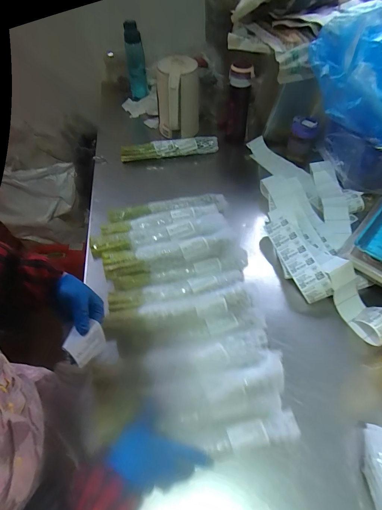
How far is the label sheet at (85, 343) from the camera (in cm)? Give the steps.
Opposite edges: (67, 356), (102, 328)
True size ≈ 6.6 cm
Size in pixels = √((102 - 67)² + (356 - 328)²) = 45 px
Focal length ≈ 300 px
Distance from the camera = focal length · true size / size in pixels = 300 · 6.6 / 45 = 44.0 cm
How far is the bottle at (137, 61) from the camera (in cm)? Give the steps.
Opposite edges: (131, 20), (140, 100)
True size ≈ 27.8 cm
Size in pixels = √((140 - 131)² + (100 - 20)²) = 81 px
Distance from the camera = focal length · true size / size in pixels = 300 · 27.8 / 81 = 103.0 cm
